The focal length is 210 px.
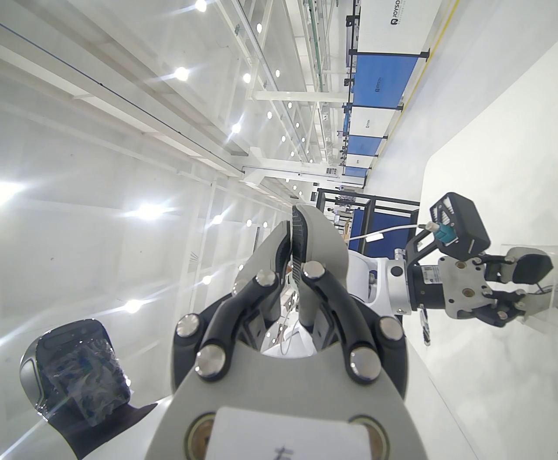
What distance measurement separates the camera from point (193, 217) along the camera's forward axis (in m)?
4.09

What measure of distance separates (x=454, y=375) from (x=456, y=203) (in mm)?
359

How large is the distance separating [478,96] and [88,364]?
281.0cm

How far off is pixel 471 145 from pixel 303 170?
15.847 feet

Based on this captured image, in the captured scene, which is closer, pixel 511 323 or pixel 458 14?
pixel 511 323

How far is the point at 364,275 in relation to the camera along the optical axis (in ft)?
0.97

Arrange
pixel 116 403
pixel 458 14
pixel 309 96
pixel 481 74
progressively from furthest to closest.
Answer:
pixel 309 96
pixel 458 14
pixel 481 74
pixel 116 403

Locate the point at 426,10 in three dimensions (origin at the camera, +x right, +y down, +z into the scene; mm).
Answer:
(1750, -2617, 2311)

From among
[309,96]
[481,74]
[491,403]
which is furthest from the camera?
[309,96]

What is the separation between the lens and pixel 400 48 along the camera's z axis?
297.5cm

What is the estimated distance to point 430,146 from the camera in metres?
2.62

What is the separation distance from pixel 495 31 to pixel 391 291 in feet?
8.12

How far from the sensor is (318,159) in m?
6.74

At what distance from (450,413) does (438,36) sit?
404.9cm

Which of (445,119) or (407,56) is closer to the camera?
(445,119)

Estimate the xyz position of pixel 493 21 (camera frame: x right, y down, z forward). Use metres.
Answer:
(1.664, -1.608, 1.416)

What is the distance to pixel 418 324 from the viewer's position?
55.5cm

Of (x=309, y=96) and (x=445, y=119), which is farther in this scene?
(x=309, y=96)

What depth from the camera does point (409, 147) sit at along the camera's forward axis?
3.52 meters

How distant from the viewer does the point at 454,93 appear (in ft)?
6.91

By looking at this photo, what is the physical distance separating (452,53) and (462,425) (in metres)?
3.36

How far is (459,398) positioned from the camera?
0.32 m

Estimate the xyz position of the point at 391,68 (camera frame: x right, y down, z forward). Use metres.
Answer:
(1.833, -2.624, 3.411)
